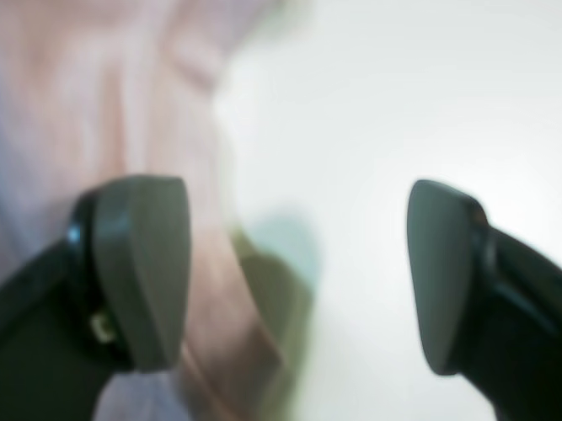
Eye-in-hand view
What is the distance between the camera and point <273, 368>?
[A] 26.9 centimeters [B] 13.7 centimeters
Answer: B
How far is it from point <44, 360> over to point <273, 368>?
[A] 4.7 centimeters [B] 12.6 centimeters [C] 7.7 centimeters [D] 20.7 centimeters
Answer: C
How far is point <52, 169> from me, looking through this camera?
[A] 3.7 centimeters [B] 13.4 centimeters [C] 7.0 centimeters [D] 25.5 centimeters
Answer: B
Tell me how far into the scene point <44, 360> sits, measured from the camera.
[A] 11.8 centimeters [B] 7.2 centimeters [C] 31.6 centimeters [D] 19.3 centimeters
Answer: B
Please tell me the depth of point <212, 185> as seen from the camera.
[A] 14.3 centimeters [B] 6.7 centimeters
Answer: A
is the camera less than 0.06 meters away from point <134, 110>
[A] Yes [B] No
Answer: B
